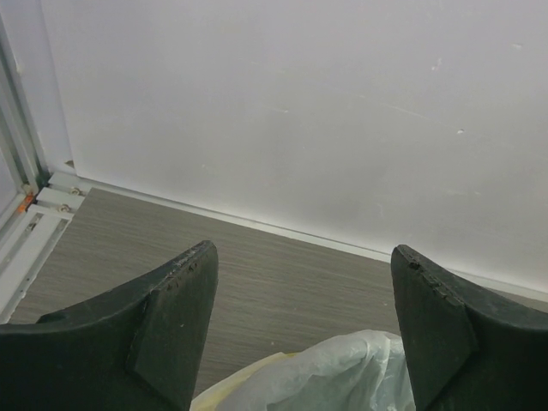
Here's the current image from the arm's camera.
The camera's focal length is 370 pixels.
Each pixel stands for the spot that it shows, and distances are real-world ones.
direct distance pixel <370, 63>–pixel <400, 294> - 0.28 m
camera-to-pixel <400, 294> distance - 0.13 m
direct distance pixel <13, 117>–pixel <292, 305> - 0.39 m
